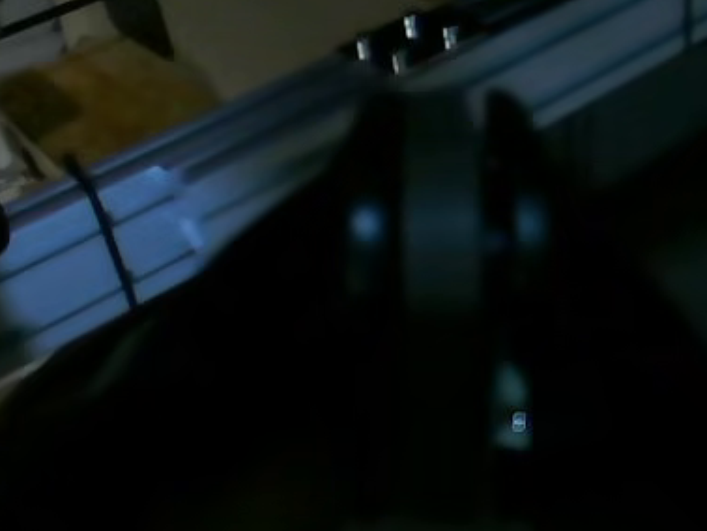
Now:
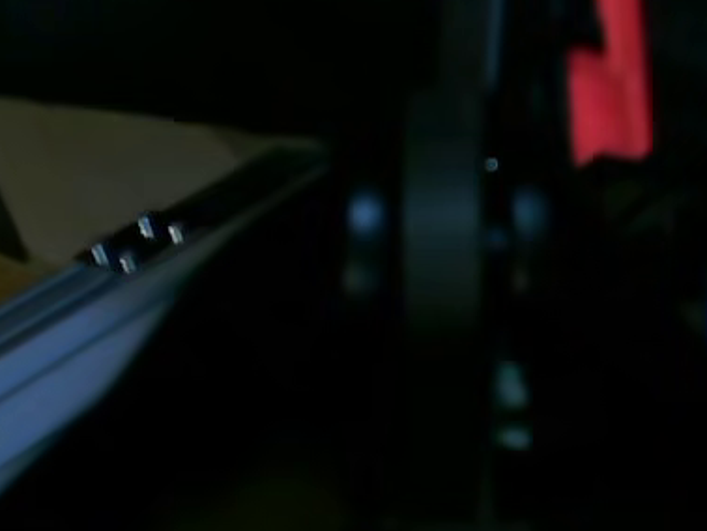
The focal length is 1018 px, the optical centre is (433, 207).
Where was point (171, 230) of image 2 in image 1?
[444, 33]
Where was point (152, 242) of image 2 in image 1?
[420, 44]
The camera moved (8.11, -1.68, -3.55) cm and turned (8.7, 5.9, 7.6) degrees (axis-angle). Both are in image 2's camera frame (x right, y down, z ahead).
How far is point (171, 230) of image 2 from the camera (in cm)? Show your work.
Match in image 1: (444, 33)
Lens distortion: small
Without the rotation = (444, 33) rotated by (-8.7, -5.9, -7.6) degrees = (327, 195)
Shift in x = 327 - 171 = 156 px
Pixels from centre = 327 - 433 = -106 px
Depth = (focal length · move right - pixels from centre · move ahead) / shift = (1018 · 8.11 - (-106) · (-3.55)) / 156 = (8255.98 - 376.3) / 156 = 7879.68 / 156 = 50.5 cm
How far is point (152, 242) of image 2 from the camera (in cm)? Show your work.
Match in image 1: (420, 44)
Lens distortion: small
Without the rotation = (420, 44) rotated by (-8.7, -5.9, -7.6) degrees = (304, 209)
Shift in x = 304 - 152 = 152 px
Pixels from centre = 304 - 433 = -129 px
Depth = (focal length · move right - pixels from centre · move ahead) / shift = (1018 · 8.11 - (-129) · (-3.55)) / 152 = (8255.98 - 457.95) / 152 = 7798.03 / 152 = 51.3 cm
